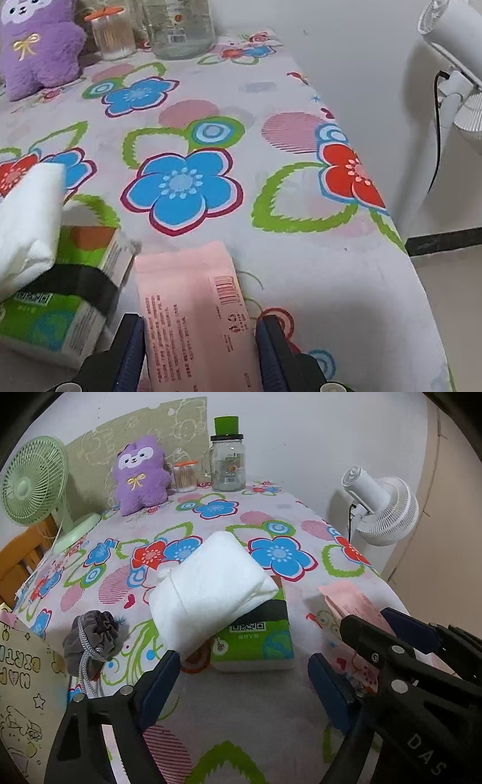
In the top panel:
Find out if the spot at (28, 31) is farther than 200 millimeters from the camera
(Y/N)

Y.

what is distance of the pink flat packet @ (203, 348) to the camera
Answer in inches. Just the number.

4.3

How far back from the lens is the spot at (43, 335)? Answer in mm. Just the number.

125

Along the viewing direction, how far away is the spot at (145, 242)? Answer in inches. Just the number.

7.7

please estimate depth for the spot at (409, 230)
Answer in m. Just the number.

0.948

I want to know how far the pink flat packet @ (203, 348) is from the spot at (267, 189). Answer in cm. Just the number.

13.3

